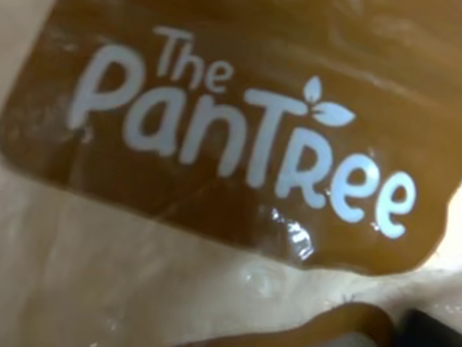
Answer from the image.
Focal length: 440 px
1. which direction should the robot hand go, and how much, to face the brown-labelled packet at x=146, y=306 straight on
9 mm to the left, 18 mm up
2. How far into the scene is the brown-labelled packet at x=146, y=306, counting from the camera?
76 mm
